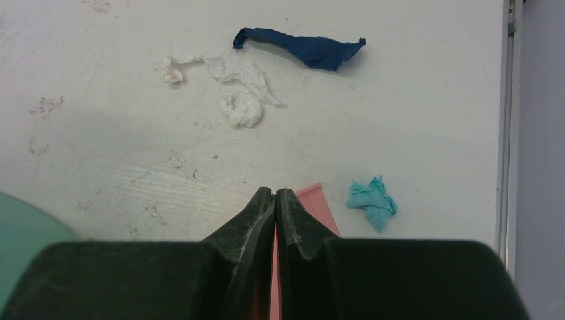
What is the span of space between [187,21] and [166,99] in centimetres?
10.9

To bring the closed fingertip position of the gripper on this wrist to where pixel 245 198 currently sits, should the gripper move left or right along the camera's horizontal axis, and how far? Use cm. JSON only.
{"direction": "left", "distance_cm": 3.4}

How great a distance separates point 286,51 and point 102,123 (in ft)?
0.749

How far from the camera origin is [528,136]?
34.5 cm

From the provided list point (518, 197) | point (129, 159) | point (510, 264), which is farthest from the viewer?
point (518, 197)

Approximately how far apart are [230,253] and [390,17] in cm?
39.8

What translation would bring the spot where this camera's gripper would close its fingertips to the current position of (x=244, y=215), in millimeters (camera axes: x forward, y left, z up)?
(-47, 10, -2)

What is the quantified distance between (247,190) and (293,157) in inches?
2.42

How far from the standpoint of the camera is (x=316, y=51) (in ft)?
1.121

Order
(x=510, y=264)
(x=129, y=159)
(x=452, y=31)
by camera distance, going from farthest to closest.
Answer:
(x=452, y=31) → (x=129, y=159) → (x=510, y=264)

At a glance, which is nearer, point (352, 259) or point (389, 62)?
point (352, 259)

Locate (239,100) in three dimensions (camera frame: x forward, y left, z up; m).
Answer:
(0.325, 0.046, 0.066)

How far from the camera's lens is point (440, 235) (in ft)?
0.988

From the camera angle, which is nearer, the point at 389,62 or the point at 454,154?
the point at 454,154

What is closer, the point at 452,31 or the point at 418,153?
the point at 418,153

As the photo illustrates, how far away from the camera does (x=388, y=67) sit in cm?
35.1

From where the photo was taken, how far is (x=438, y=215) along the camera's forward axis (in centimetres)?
30.6

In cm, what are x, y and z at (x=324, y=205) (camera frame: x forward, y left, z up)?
(30.4, -4.7, -4.8)

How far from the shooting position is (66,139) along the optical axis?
1.035ft

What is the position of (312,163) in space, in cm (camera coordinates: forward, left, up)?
(31.7, -3.5, -0.4)

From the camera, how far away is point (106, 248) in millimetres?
32

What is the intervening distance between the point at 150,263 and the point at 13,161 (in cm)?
38.8

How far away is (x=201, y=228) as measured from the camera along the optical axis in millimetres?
295

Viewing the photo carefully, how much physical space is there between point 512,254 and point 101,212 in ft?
1.453

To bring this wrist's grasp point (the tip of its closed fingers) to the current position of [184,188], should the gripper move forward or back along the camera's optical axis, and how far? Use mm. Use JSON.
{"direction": "forward", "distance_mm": 156}

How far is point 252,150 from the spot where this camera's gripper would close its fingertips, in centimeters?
17.4

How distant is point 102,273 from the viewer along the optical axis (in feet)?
0.100
